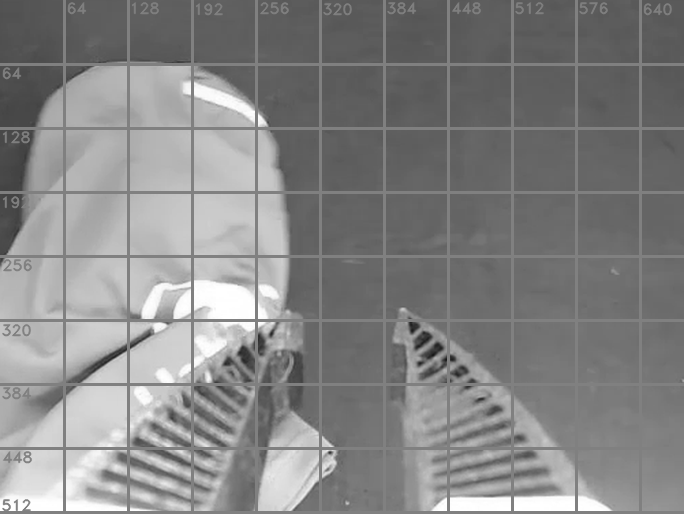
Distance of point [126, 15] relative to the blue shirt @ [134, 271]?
As the crow flies, the blue shirt @ [134, 271] to point [126, 15] is 6.0 inches.
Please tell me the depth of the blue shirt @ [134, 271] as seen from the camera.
The distance between the lens and the blue shirt @ [134, 271] is 10.6 inches.
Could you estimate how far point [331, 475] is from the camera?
Relative to the camera, point [331, 475] sits at a depth of 11.6 inches.
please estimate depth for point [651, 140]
Looking through the camera, point [651, 140] is about 13.0 inches away.
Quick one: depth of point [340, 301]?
Point [340, 301] is at a depth of 12.1 inches.
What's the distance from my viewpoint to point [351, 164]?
The distance between the lens and point [351, 164] is 12.7 inches.
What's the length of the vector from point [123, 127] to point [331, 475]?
A straight line from point [123, 127] to point [331, 475] would be 7.6 inches long.
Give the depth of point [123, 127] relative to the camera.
The distance between the lens and point [123, 127] is 11.7 inches.
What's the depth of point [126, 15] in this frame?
The z-distance from the camera to point [126, 15] is 13.0 inches.
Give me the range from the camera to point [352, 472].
From where the picture was taken, point [352, 472] is about 11.6 inches away.
